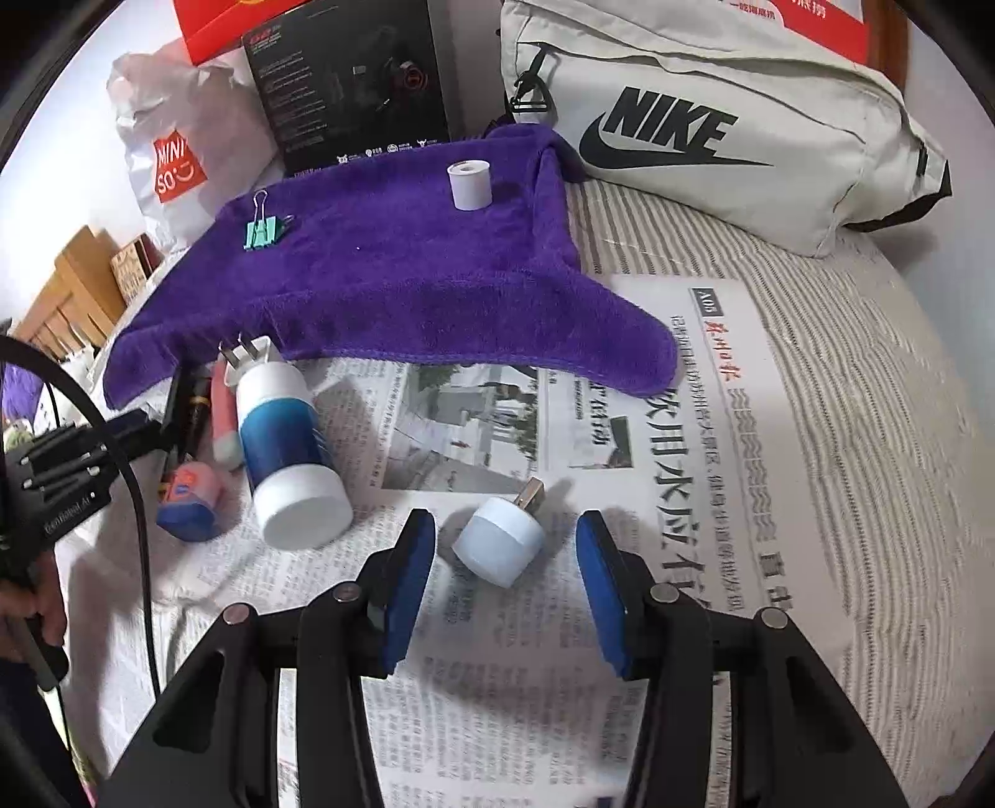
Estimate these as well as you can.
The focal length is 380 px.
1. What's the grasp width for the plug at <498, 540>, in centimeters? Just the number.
2.3
